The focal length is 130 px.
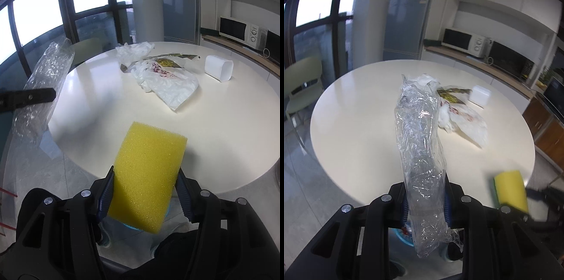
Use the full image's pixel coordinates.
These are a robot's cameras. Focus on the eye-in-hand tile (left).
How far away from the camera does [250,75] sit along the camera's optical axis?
31.6 cm

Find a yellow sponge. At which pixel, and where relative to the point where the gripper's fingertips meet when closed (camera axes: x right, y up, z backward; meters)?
(146,178), offset (-0.001, 0.003, 0.027)

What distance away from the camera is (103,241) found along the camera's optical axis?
0.569 meters

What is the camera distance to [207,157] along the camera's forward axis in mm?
157

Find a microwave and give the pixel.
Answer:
(241, 30)

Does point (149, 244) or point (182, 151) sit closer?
point (182, 151)

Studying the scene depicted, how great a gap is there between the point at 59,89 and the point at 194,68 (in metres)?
0.362

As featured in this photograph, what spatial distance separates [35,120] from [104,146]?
0.104 meters

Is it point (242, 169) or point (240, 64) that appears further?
point (240, 64)

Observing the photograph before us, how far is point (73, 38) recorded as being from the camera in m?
1.313

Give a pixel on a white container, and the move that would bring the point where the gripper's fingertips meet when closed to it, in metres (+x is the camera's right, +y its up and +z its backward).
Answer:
(218, 68), offset (0.184, 0.208, -0.116)

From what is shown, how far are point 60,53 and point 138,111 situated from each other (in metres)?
0.158

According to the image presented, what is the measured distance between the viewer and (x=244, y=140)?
6.42 inches

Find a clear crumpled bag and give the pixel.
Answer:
(133, 52)

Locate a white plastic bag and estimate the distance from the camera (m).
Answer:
(168, 84), 0.209 m

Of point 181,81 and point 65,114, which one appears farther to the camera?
point 65,114

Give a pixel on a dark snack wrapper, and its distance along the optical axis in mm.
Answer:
(168, 61), 265 mm

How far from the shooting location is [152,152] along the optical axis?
0.112 meters

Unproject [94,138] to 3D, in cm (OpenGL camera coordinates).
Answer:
(-7.0, 0.2, -19.6)

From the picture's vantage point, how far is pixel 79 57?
1.215m

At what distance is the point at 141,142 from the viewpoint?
118 millimetres

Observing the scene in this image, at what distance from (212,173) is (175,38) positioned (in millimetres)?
1572

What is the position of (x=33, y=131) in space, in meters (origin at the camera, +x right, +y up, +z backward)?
(-0.136, 0.010, -0.129)
